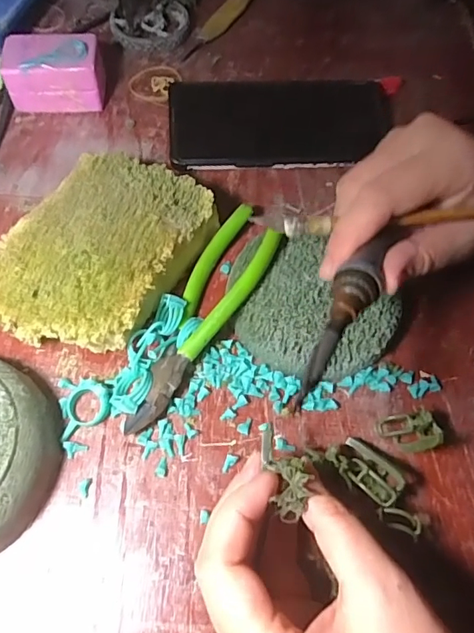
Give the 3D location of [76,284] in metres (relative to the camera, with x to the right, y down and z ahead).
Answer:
(-0.090, -0.018, 0.268)

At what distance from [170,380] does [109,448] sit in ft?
0.165

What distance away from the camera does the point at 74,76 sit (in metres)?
0.356

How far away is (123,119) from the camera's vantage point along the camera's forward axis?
1.265ft

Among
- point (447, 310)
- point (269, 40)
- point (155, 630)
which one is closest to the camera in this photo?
point (155, 630)

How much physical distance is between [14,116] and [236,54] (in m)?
0.196

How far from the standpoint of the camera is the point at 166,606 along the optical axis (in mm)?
230

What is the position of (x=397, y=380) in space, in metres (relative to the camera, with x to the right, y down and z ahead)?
(0.096, 0.038, 0.285)

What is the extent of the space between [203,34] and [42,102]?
158 millimetres

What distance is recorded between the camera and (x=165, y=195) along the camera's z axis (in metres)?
0.299

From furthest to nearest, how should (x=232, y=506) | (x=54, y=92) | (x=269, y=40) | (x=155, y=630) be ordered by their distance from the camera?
1. (x=269, y=40)
2. (x=54, y=92)
3. (x=155, y=630)
4. (x=232, y=506)

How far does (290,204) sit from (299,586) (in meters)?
0.241

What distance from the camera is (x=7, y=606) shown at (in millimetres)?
228

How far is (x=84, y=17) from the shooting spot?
44.5cm

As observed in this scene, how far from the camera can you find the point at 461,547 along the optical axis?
245 millimetres

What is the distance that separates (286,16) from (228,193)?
0.228 meters

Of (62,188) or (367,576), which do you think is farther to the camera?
(62,188)

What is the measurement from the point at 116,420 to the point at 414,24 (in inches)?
17.56

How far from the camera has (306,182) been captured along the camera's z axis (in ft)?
1.179

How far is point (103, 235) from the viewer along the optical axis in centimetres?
27.8

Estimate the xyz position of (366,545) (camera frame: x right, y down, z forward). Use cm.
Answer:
(5.1, 9.0, 18.9)

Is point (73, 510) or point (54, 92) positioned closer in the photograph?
point (73, 510)

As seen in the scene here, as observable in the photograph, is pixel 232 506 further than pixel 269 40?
No
